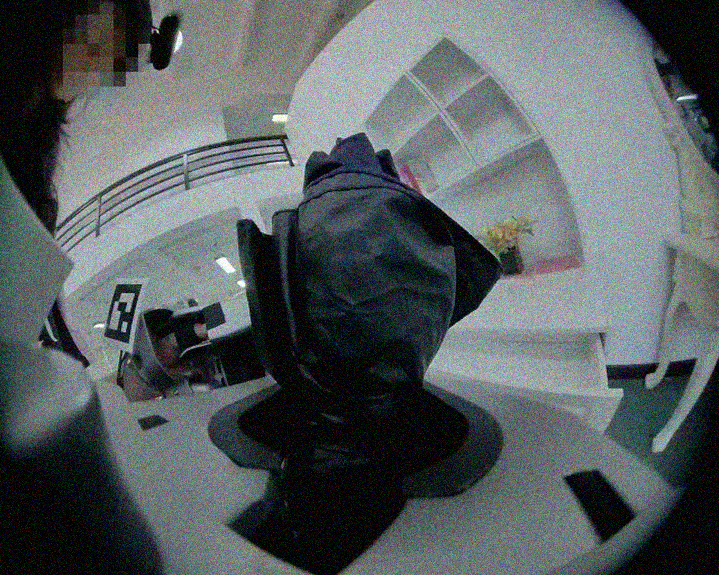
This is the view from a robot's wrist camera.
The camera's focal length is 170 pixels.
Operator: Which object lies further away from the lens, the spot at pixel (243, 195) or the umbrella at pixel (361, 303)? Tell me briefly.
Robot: The farther one is the spot at pixel (243, 195).
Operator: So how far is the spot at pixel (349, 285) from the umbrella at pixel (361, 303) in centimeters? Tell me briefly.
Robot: The distance is about 1.0 centimetres.
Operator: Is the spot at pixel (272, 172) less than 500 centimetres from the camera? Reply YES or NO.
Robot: YES.
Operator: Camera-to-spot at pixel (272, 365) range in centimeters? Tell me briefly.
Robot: Its depth is about 7.8 centimetres.
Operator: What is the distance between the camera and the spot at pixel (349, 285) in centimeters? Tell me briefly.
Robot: The depth is 7.8 centimetres.
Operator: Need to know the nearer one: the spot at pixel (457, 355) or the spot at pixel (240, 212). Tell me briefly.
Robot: That would be the spot at pixel (457, 355).
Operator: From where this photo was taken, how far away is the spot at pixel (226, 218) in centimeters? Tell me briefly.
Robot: The spot at pixel (226, 218) sits about 175.9 centimetres away.
